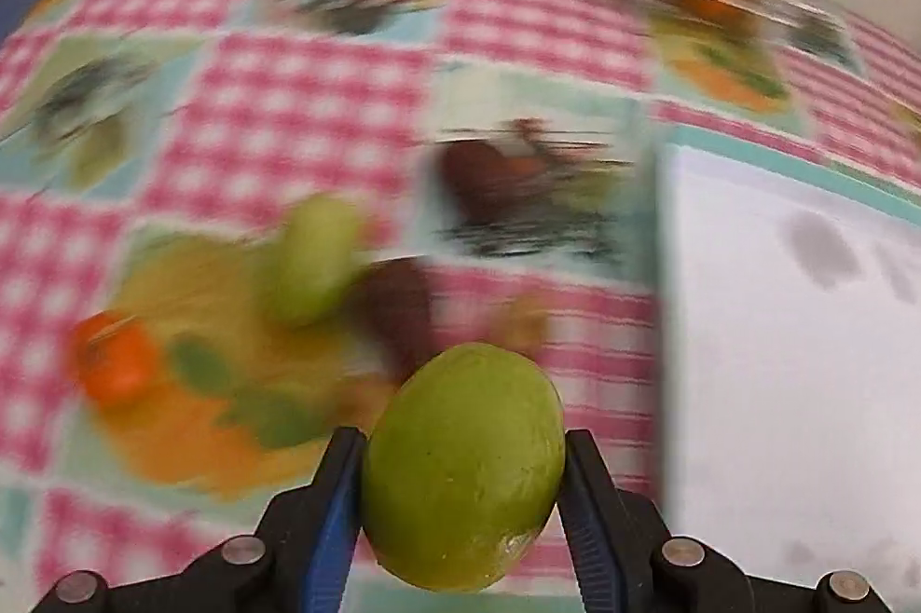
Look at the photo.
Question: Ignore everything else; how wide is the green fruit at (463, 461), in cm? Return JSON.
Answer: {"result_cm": 3.5}

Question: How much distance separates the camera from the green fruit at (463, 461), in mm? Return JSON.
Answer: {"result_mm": 93}

